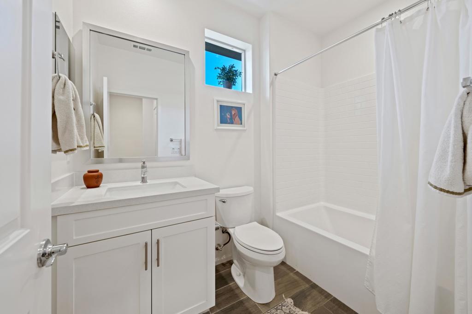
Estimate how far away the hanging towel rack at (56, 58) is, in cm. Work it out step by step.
Edges: (53, 50), (58, 77)
Actual size: about 12.2 cm
Size in pixels = sqrt((58 - 53)^2 + (77 - 50)^2) = 27 px
Focal length: about 180 px
Depth = focal length * actual size / size in pixels = 180 * 12.2 / 27 = 81.3 cm
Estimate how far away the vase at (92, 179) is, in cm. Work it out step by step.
Edges: (82, 178), (103, 178)
Actual size: about 14.3 cm
Size in pixels = 103 - 82 = 21 px
Depth = focal length * actual size / size in pixels = 180 * 14.3 / 21 = 122.6 cm
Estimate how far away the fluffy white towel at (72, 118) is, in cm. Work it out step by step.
Edges: (66, 76), (66, 154)
Actual size: about 35.2 cm
Size in pixels = 154 - 76 = 78 px
Depth = focal length * actual size / size in pixels = 180 * 35.2 / 78 = 81.2 cm
